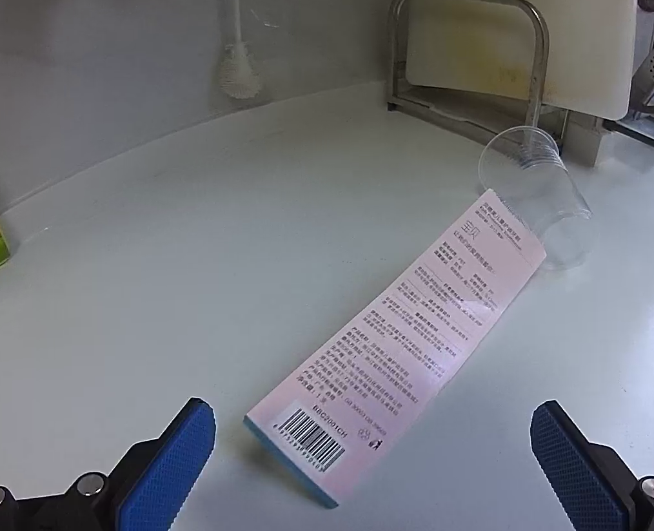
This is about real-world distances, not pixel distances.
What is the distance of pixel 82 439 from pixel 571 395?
0.250 meters

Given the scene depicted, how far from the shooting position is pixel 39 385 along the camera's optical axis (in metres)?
0.189

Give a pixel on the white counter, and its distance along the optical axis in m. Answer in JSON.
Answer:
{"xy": [116, 312], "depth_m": 0.234}

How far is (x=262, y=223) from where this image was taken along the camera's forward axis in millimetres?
297

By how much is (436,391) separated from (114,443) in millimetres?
159

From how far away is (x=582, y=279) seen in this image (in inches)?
8.77

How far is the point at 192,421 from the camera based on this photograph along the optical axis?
0.325 ft

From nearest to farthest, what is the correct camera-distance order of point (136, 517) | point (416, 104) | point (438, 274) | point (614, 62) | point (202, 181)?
point (136, 517) < point (438, 274) < point (614, 62) < point (202, 181) < point (416, 104)

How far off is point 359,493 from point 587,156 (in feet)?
1.349

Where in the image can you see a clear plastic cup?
[542, 196]

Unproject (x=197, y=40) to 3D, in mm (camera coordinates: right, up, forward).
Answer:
(-137, 229, 341)

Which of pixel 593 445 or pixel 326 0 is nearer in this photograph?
pixel 593 445

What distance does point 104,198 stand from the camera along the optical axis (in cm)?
36.1

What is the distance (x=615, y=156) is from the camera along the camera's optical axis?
15.03 inches

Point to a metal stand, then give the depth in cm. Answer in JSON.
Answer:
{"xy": [540, 65], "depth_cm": 28.5}

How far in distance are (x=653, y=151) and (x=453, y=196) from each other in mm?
399

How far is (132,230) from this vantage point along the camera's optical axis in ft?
1.018

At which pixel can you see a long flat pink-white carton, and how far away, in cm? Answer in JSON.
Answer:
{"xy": [400, 351], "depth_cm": 17.7}

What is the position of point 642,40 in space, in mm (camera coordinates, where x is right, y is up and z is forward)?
(316, 247, 263)

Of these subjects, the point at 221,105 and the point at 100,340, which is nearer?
the point at 100,340

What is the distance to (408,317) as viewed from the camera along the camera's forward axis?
7.46 inches
